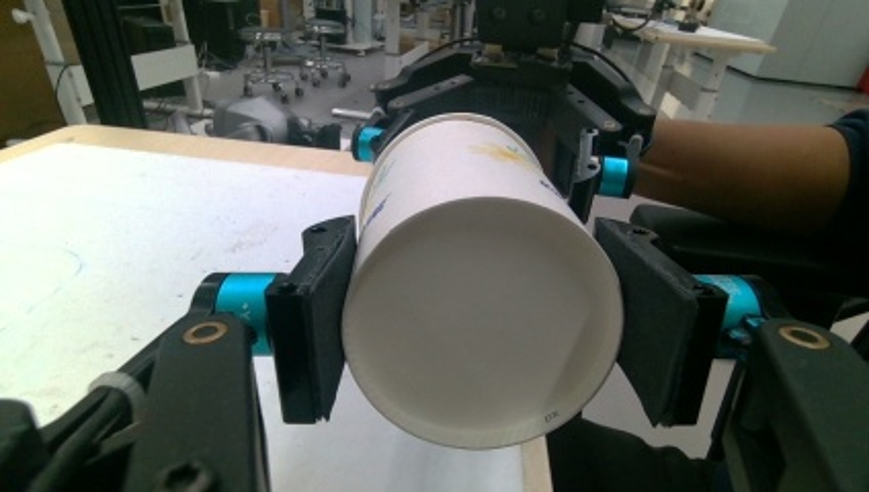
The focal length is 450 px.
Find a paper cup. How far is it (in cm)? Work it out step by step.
Location: (484, 302)
Endpoints: (353, 370), (573, 213)
Apparent span = √((573 - 353)² + (370 - 213)²) = 270 px
Actual span ≈ 5.0 cm
Depth = focal length · actual span / apparent span = 450 · 5.0 / 270 = 8.3 cm
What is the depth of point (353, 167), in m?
0.523
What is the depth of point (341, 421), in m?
0.225
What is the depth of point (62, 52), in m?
1.667
